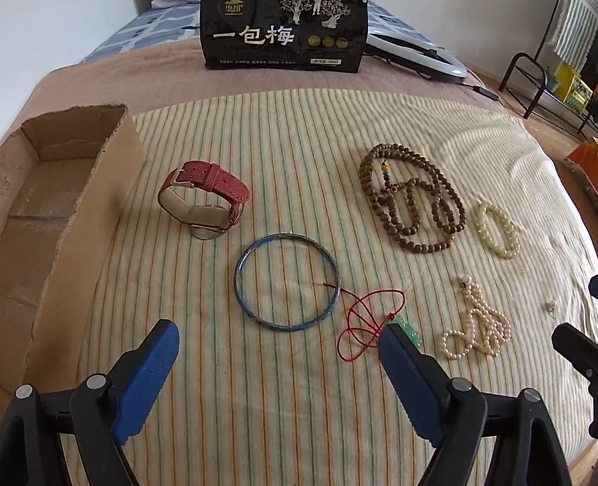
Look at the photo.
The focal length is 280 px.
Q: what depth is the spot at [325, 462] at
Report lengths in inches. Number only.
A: 5.2
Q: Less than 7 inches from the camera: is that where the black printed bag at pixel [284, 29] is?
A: No
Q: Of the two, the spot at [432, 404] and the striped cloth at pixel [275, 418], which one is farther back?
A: striped cloth at pixel [275, 418]
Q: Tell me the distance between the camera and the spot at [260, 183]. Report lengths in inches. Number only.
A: 9.0
